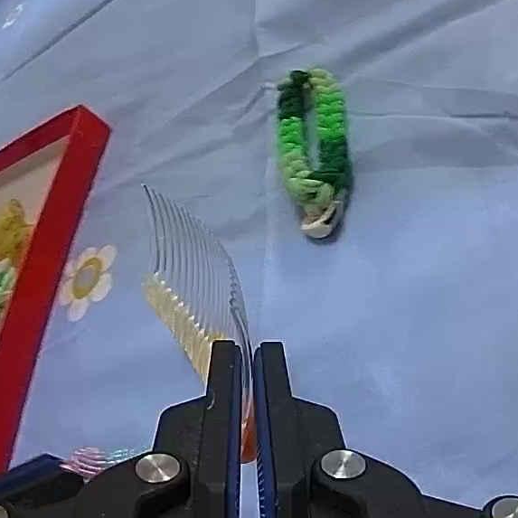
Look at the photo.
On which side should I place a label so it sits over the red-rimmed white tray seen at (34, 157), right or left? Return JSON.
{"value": "left"}
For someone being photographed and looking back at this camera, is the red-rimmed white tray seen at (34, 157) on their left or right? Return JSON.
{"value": "right"}
